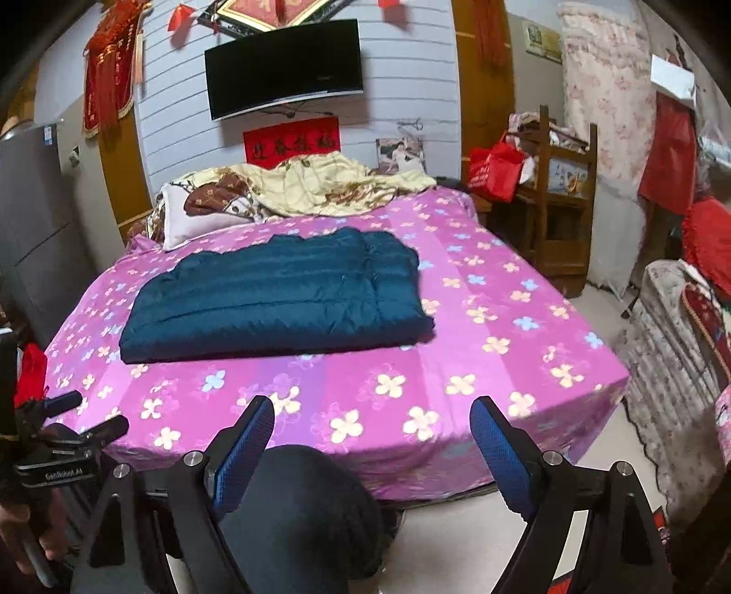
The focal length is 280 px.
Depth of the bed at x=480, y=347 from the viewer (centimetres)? Depth: 38.7 centimetres.
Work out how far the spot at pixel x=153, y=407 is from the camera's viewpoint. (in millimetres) Maybe 325 millimetres.
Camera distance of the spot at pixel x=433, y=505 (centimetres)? Maybe 59.0 centimetres.
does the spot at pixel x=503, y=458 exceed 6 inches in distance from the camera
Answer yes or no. no
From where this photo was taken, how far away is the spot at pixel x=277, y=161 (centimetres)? Around 123.6 centimetres.
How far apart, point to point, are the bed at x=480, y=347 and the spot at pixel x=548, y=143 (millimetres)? roughly 1105 millimetres
